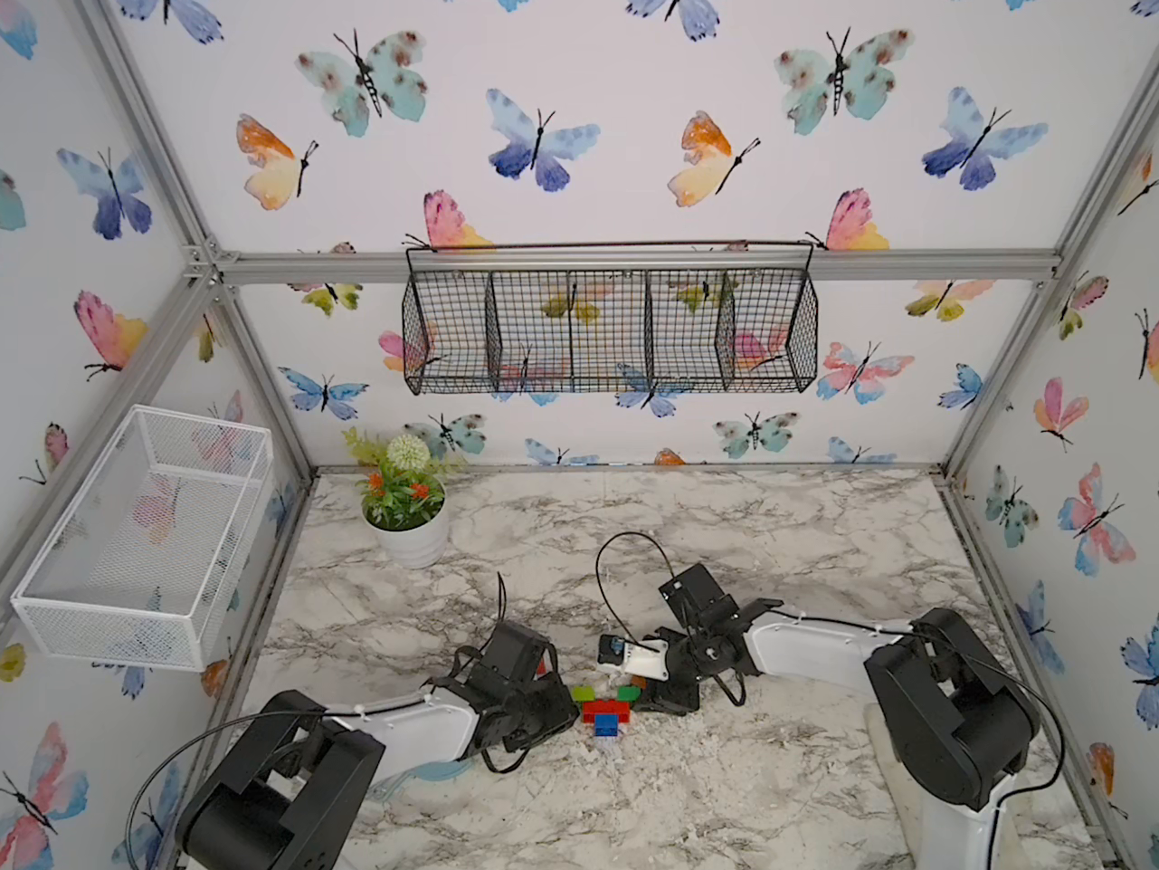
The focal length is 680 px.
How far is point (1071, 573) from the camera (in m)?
0.956
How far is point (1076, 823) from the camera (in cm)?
84.9
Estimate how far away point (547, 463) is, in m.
1.270
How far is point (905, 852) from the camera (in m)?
0.825
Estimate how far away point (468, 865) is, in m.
0.821
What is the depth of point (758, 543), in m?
1.136
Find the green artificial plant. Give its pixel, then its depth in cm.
(403, 487), 98.8 cm
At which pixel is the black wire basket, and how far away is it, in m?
(620, 315), 0.990 m
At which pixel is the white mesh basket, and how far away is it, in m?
(156, 540), 0.884 m
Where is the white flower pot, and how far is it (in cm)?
(413, 546), 104.6 cm
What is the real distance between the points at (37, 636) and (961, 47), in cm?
113.7
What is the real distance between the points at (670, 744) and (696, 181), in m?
0.743
